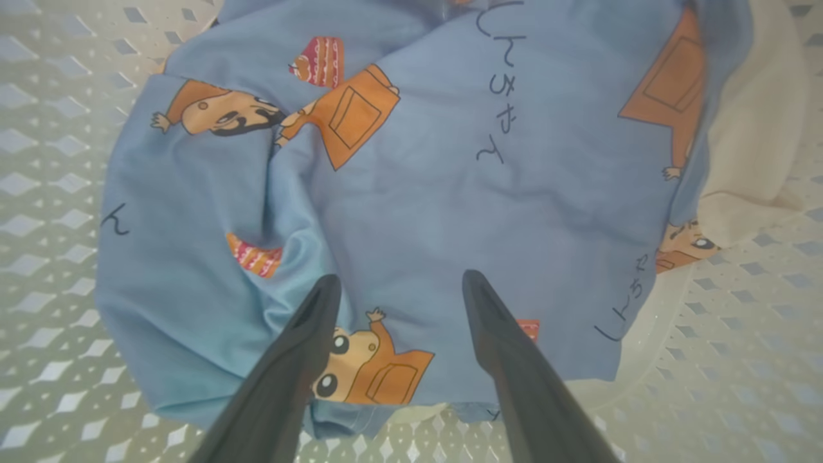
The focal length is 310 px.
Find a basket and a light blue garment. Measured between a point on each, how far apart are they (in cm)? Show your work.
Basket: at (712, 399), depth ≈ 12.1 cm
Light blue garment: at (544, 213), depth ≈ 11.9 cm
Offset in the image plane ≈ 10.6 cm
Depth offset = 12.1 - 11.9 = 0.2 cm
Straight-line distance = sqrt(offset in the image plane^2 + depth offset^2) = sqrt(10.6^2 + 0.2^2) = 10.6 cm
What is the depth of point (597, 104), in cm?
10.8
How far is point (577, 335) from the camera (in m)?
0.125
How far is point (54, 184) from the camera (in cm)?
9.7
